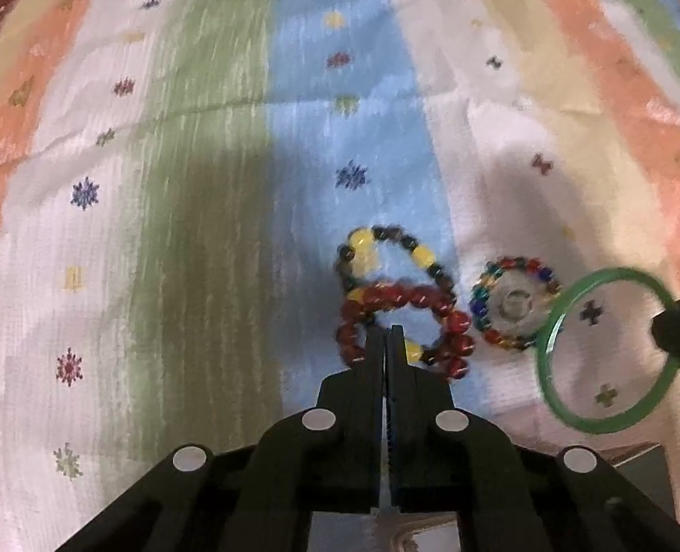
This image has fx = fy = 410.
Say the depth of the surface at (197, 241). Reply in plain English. About 24.1 centimetres from the camera.
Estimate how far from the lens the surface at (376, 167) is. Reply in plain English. I'd estimate 26.4 centimetres.
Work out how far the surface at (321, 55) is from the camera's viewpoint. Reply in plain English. Around 29.8 centimetres.
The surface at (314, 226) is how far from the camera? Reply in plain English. Roughly 24.9 centimetres.
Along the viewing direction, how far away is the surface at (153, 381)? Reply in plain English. Looks like 20.8 centimetres.
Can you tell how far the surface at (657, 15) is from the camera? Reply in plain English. Close to 38.8 centimetres.
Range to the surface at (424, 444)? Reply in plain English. I'd estimate 7.6 centimetres.
